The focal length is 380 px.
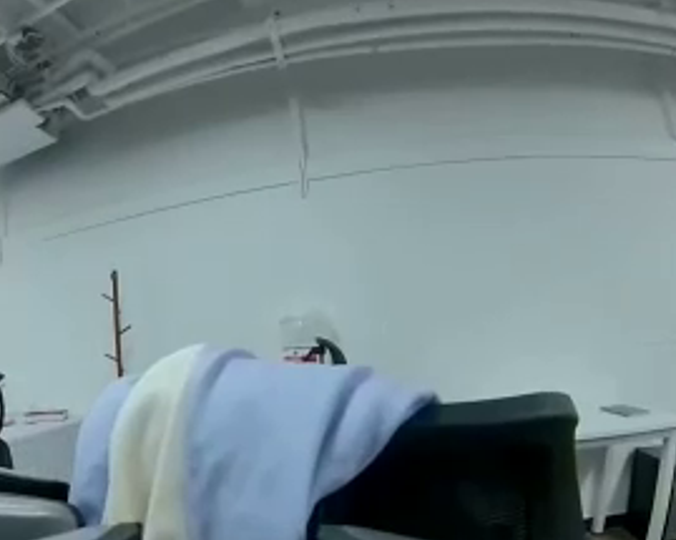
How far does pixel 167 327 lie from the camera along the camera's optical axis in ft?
6.968

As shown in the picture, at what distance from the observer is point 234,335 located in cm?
209.1

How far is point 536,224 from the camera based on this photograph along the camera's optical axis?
6.901ft

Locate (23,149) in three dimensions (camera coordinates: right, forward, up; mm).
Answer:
(-2249, 2188, 1029)

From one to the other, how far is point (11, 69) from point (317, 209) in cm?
232.0

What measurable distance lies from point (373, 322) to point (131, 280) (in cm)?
153.8

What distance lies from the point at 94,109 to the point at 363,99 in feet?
5.506

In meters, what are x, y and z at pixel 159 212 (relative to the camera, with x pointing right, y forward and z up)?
(-1.132, 2.281, 0.410)

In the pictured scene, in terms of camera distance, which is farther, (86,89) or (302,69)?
(302,69)

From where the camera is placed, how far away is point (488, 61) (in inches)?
91.14

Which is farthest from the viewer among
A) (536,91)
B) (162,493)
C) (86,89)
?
(536,91)

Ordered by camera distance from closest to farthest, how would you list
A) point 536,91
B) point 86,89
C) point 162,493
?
point 162,493, point 86,89, point 536,91

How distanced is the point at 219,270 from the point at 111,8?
6.204 ft

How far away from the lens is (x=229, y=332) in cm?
209.6

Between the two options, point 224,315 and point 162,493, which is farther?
point 224,315

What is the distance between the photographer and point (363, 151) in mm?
2252

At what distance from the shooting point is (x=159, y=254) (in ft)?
7.301

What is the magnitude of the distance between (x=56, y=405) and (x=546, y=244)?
10.748 feet

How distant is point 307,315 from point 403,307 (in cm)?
52.0

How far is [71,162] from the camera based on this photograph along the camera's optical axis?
2.429 meters

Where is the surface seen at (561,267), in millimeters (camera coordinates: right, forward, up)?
(1215, 2049, 43)

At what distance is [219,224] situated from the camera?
223.1cm

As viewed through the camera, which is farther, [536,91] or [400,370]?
[536,91]
